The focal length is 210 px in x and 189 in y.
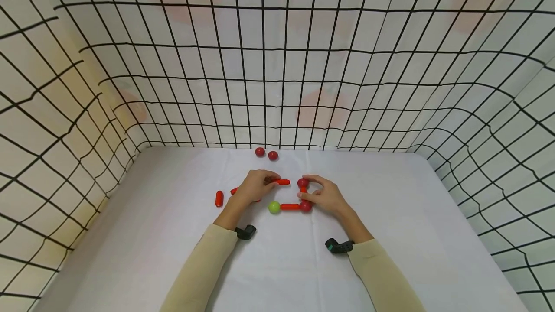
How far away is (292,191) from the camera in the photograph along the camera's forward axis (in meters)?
0.636

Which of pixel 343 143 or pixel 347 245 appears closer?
pixel 347 245

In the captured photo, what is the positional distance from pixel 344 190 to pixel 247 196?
1.014 ft

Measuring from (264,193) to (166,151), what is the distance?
41.0 cm

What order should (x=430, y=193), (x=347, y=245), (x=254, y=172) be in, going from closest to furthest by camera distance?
(x=347, y=245) → (x=254, y=172) → (x=430, y=193)

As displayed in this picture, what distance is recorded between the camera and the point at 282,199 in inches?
24.03

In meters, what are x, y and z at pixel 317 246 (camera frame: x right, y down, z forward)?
(0.108, 0.242, 0.509)

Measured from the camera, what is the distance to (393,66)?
20.11 inches

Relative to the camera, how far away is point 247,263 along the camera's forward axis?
47.2 centimetres

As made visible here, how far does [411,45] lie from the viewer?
0.477m

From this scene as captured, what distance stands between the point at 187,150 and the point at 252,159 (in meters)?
0.241

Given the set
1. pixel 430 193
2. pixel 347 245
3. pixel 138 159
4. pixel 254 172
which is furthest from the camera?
pixel 138 159

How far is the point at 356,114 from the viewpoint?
0.619 metres

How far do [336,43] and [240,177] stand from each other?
0.473m

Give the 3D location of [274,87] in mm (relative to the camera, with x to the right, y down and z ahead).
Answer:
(3, -212, 571)

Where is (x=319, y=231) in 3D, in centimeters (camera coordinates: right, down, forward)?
(12.0, 21.3, 54.1)

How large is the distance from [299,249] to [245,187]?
21.1 centimetres

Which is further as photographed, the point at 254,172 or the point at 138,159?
the point at 138,159

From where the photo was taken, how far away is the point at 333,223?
21.87 inches

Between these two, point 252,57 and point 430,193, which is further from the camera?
point 430,193

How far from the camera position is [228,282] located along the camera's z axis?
449 millimetres

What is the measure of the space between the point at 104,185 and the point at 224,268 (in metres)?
0.407

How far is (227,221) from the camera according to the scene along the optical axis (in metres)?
0.470
